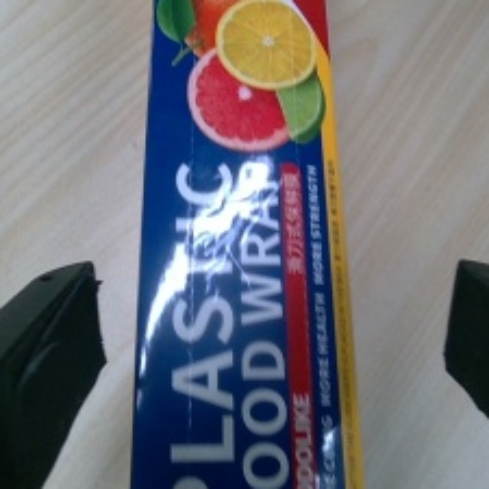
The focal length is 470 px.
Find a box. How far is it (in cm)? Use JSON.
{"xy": [246, 427], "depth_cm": 10.2}
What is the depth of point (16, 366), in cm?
6.7
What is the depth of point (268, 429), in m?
0.102
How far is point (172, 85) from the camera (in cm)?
12.7
